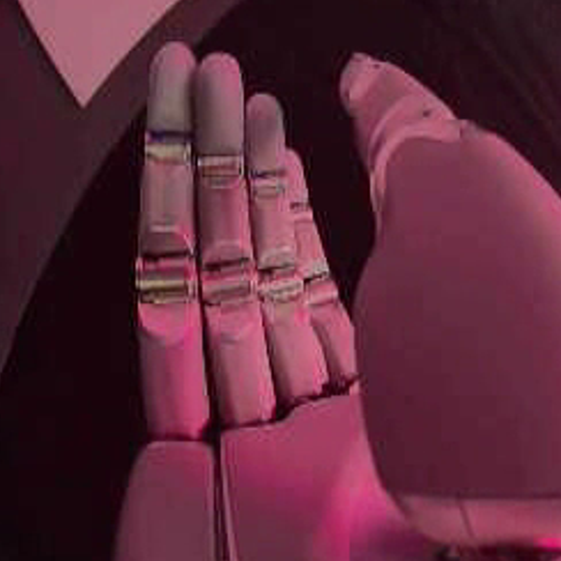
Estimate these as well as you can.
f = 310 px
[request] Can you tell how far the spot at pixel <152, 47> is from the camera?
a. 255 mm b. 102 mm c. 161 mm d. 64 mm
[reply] a
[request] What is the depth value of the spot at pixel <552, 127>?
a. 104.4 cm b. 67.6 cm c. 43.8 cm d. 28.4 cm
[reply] b
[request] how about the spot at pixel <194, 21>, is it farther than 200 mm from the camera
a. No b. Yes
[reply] b
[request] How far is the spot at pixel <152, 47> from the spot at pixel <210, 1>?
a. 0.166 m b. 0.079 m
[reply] b
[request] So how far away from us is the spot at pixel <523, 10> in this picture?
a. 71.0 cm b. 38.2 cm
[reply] a
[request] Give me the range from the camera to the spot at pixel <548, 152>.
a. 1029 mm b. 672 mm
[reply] b
